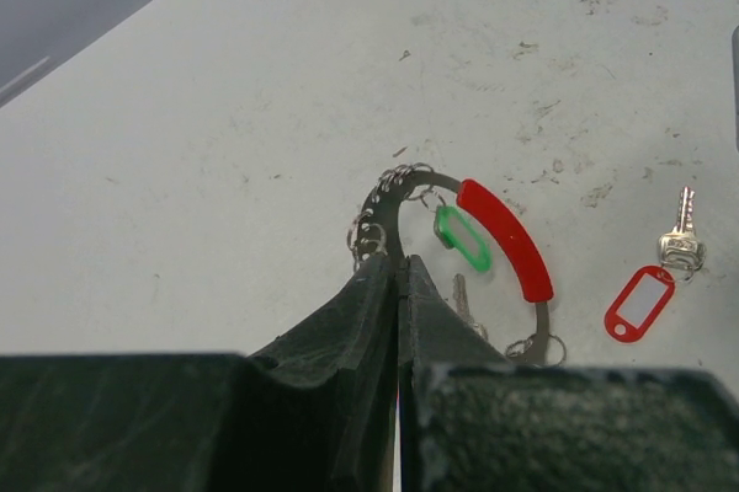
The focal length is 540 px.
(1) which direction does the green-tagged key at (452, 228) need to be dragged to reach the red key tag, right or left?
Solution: right
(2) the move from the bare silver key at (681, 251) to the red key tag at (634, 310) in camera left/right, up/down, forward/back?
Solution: 0.030 meters left; 0.032 meters down; 0.008 meters back
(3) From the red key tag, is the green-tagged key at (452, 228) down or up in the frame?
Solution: up
